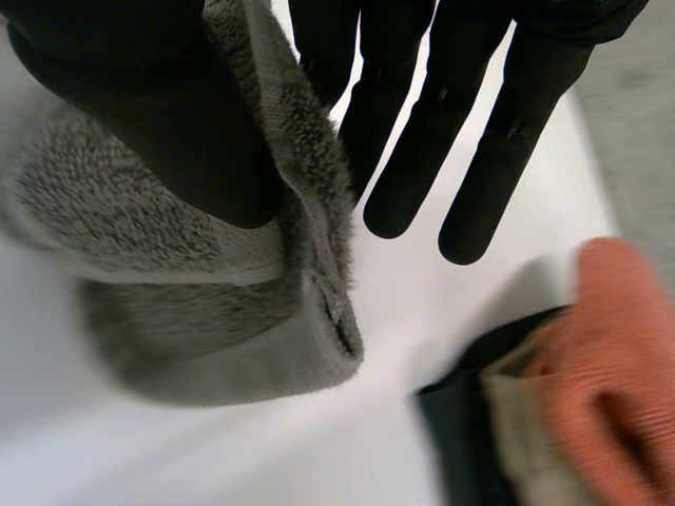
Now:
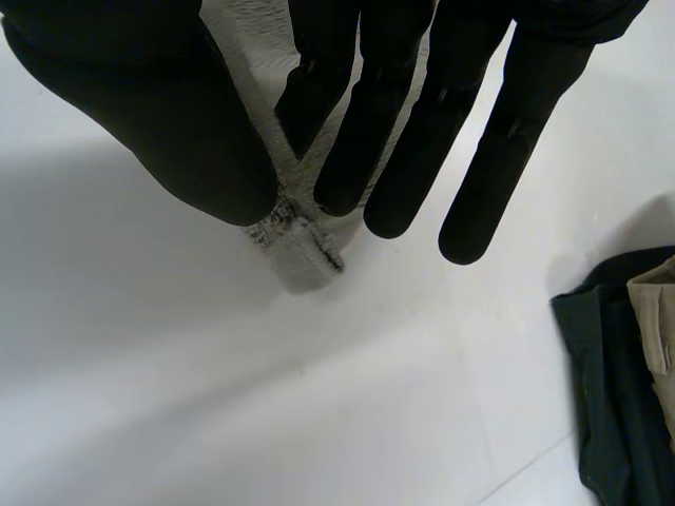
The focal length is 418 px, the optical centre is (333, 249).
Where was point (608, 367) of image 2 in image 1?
[475, 468]
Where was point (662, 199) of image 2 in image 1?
[534, 265]
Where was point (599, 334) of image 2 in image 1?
[461, 434]
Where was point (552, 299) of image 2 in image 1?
[416, 394]
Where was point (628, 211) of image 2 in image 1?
[496, 283]
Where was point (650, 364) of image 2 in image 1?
[506, 467]
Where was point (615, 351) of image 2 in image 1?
[480, 450]
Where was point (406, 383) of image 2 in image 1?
out of view
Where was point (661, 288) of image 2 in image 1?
[511, 384]
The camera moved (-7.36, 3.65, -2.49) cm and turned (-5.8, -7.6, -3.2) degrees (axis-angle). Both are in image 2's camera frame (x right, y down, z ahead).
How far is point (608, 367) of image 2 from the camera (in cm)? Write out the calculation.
In image 1: (475, 468)
Lens distortion: small
Without the rotation = (475, 468) rotated by (5.8, 7.6, 3.2) degrees = (520, 435)
Disparity in x = 520 - 608 = -88 px
Pixels from centre = 520 - 333 = 187 px
Depth = (focal length · move right - pixels from centre · move ahead) / disparity = (418 · (-7.36) - 187 · (-2.49)) / (-88) = (-3076.48 - (-465.63)) / (-88) = -2610.85 / (-88) = 29.7 cm
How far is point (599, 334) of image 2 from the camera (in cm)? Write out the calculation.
In image 1: (461, 434)
Lens distortion: small
Without the rotation = (461, 434) rotated by (5.8, 7.6, 3.2) degrees = (508, 401)
Disparity in x = 508 - 599 = -91 px
Pixels from centre = 508 - 333 = 175 px
Depth = (focal length · move right - pixels from centre · move ahead) / disparity = (418 · (-7.36) - 175 · (-2.49)) / (-91) = (-3076.48 - (-435.75)) / (-91) = -2640.73 / (-91) = 29.0 cm
